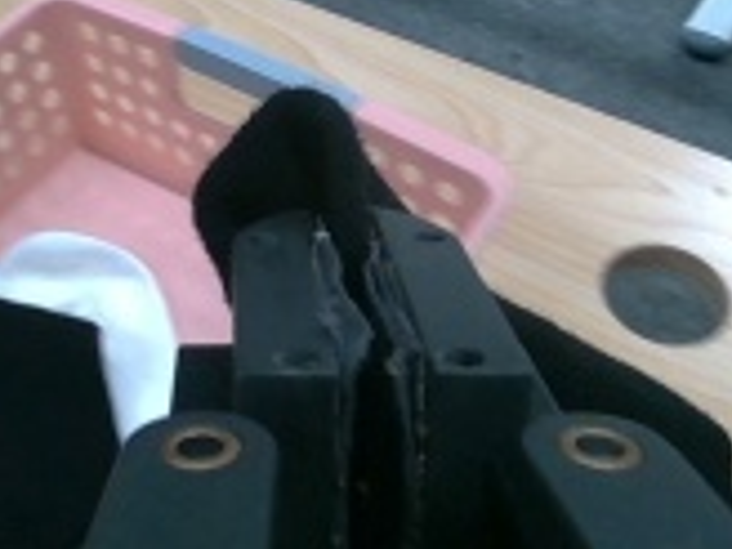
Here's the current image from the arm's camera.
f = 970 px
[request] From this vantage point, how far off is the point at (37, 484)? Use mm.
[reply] I'd estimate 313 mm.
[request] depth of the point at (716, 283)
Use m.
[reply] 0.410 m.
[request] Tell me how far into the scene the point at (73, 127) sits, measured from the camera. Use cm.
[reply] It's 42.7 cm away.
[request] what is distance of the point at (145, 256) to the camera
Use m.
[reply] Its depth is about 0.401 m.
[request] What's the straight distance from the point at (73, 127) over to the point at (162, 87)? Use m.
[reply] 0.065 m
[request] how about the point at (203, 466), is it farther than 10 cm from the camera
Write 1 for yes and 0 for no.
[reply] 0
